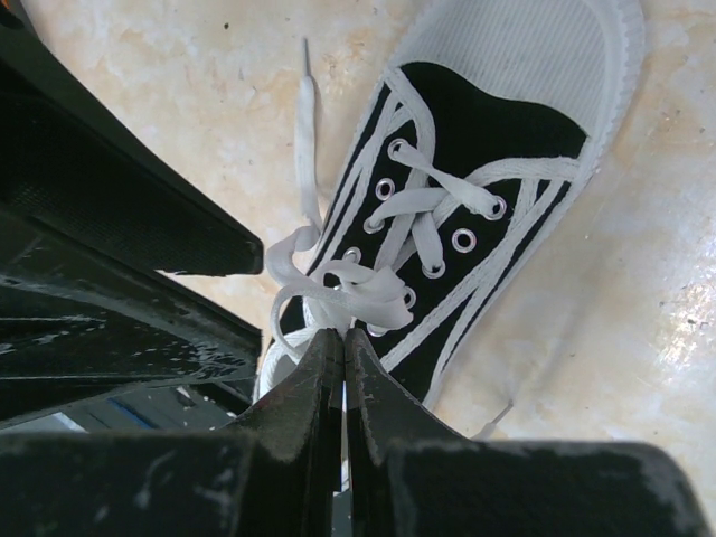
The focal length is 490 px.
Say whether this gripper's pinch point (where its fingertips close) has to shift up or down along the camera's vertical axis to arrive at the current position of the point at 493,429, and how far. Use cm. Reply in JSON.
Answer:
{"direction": "down", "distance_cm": 6.2}

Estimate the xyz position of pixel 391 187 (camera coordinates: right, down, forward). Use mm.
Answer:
(12, -30, 182)

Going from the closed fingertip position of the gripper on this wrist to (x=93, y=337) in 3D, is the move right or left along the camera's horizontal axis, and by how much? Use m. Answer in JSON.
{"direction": "left", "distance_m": 0.048}

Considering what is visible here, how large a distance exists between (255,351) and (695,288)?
0.177 m

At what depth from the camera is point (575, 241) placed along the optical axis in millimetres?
207

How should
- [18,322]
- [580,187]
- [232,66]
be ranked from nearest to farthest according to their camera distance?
[18,322] < [580,187] < [232,66]

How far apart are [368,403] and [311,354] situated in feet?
0.108

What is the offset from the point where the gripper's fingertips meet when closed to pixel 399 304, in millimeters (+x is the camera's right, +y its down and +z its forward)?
(20, -8, 26)

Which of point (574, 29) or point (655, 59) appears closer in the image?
point (574, 29)

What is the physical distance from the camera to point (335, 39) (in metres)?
0.232

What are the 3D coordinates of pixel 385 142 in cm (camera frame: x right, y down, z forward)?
(1.0, -4.8, 18.6)

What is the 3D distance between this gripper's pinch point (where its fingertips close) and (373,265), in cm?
3.8

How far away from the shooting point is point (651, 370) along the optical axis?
8.14 inches

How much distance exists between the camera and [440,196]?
0.175 metres

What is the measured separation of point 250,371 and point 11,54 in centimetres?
8.1

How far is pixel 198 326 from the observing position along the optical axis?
100 millimetres

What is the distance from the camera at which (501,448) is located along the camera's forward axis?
33 mm

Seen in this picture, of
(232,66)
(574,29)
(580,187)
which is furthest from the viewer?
(232,66)

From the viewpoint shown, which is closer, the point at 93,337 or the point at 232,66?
the point at 93,337

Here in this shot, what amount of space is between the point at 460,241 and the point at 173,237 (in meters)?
0.097

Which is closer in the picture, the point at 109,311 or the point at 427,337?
the point at 109,311

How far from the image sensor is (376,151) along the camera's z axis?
0.188m

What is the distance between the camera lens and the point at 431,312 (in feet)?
0.580

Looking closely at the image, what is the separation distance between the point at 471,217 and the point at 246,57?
16.3cm

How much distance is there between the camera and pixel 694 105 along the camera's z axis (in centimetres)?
17.6

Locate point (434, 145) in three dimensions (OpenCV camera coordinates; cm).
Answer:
(2.8, -4.5, 17.7)

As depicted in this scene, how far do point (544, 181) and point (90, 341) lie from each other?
0.140m
